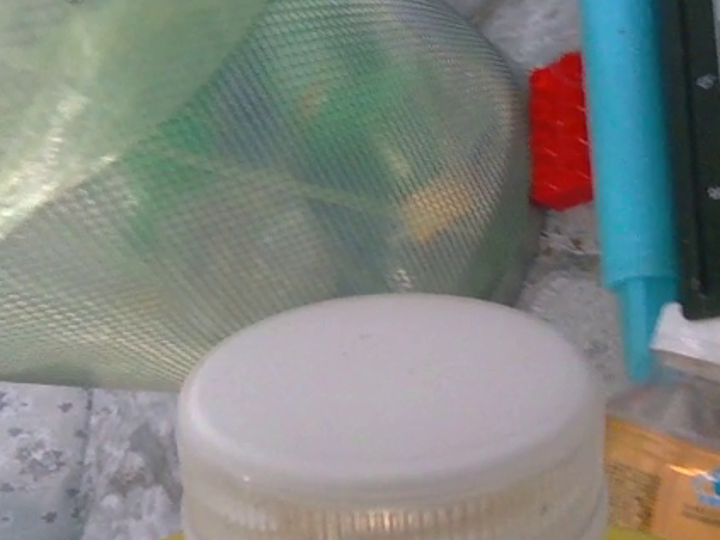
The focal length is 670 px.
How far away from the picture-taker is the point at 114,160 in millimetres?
180

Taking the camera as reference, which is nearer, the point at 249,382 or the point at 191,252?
the point at 249,382

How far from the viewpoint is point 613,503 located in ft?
0.62

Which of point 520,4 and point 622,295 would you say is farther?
point 520,4

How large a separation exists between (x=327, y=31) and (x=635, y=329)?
0.15 meters

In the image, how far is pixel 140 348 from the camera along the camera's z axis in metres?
0.23

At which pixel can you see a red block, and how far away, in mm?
[557,133], 285 mm

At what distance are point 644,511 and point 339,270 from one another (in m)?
0.13

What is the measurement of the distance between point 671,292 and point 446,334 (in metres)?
0.19

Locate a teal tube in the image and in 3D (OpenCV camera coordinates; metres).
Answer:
[618, 108], at (0.098, -0.061, 0.248)

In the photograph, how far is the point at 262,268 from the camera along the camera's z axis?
0.23m

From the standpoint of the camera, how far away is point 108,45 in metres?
0.17

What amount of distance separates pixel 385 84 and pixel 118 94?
10.3cm

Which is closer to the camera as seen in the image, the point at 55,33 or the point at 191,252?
the point at 55,33

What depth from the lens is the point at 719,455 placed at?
17.9cm

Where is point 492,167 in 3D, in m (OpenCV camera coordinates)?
(0.056, -0.043, 0.279)

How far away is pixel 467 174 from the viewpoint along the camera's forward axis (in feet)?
0.88

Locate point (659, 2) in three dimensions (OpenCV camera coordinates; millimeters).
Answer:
(108, -96, 235)

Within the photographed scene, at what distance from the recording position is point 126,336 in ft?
0.73
